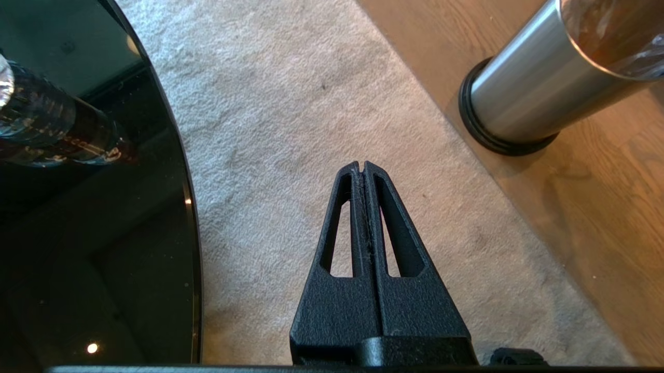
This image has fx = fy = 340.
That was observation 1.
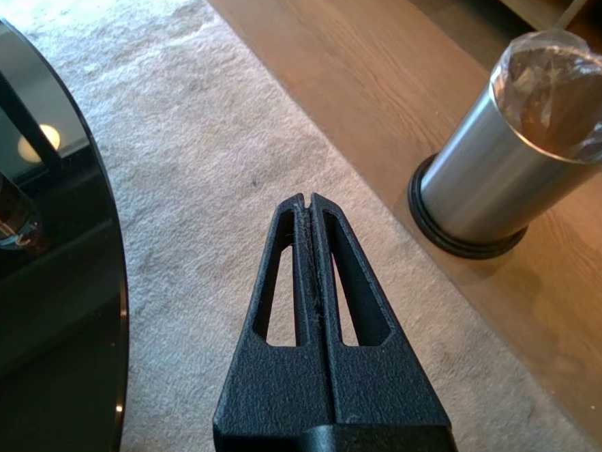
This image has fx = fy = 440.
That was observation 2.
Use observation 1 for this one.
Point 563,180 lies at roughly 72.0 cm from the camera.
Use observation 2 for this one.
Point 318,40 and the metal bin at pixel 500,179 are 58.7 cm apart.
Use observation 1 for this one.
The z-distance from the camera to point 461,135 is 73.2 cm.
